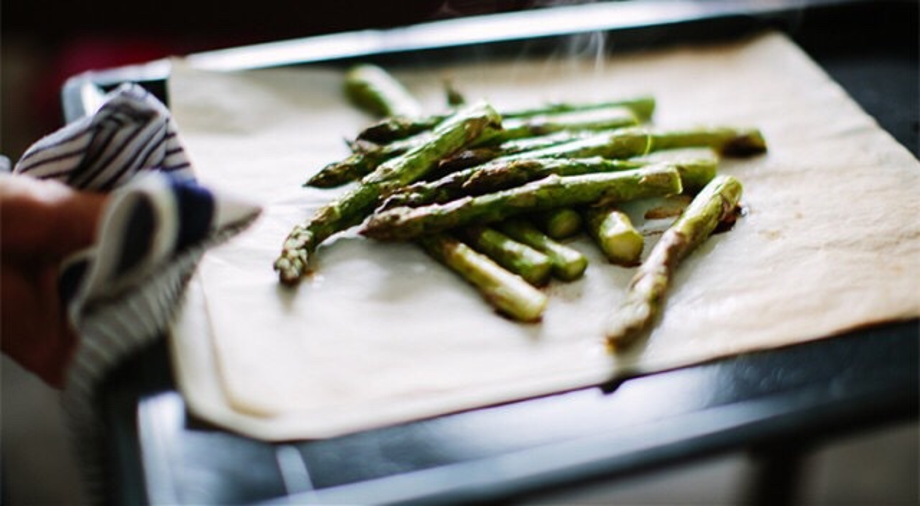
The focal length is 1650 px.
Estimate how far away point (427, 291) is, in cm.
70.3
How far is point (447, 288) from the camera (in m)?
0.705
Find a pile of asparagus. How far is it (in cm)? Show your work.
Location: (521, 194)
Edges: (309, 181), (736, 203)
Apparent span = sqrt((736 - 309)**2 + (203 - 181)**2) = 428 px
Actual span ~ 19.5 cm
Depth = focal length * actual span / apparent span = 1650 * 19.5 / 428 = 75.2 cm
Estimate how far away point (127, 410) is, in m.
0.638
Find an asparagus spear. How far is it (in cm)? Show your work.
Location: (534, 171)
Edges: (384, 203), (715, 160)
Apparent span = sqrt((715 - 384)**2 + (203 - 160)**2) = 334 px
Actual span ~ 15.2 cm
Depth = focal length * actual span / apparent span = 1650 * 15.2 / 334 = 75.1 cm
